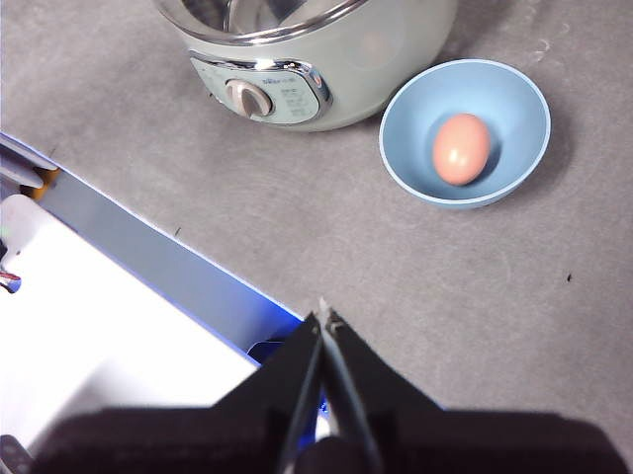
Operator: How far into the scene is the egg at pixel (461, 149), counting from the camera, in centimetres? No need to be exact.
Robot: 34
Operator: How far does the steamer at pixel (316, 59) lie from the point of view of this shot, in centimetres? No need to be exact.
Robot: 32
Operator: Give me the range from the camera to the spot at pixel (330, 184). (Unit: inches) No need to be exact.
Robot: 16
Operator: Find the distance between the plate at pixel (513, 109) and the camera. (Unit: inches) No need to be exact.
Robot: 14
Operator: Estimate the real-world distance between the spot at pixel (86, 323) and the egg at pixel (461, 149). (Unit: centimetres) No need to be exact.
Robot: 39
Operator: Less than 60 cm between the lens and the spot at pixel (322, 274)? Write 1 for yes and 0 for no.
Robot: 1
